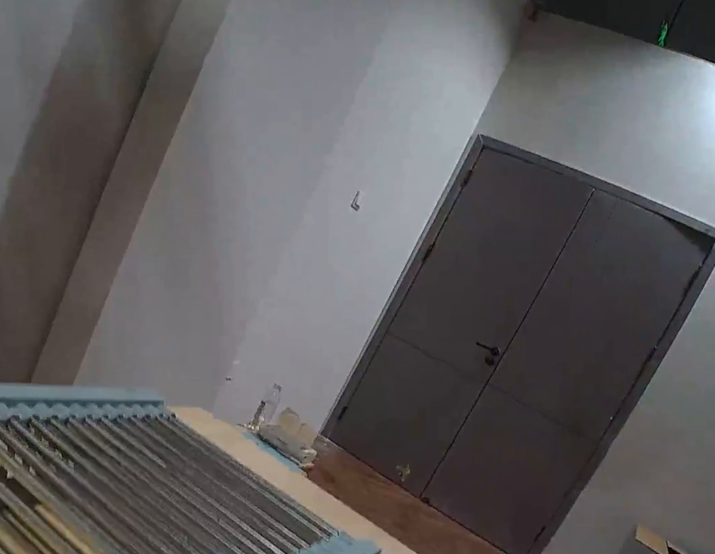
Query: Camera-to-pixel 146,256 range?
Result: 6.7 feet
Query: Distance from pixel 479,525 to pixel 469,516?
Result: 0.3 feet
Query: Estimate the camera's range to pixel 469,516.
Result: 13.3 feet
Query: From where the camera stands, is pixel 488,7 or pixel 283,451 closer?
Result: Pixel 283,451
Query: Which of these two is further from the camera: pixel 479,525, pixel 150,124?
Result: Pixel 479,525
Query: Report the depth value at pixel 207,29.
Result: 6.5 feet
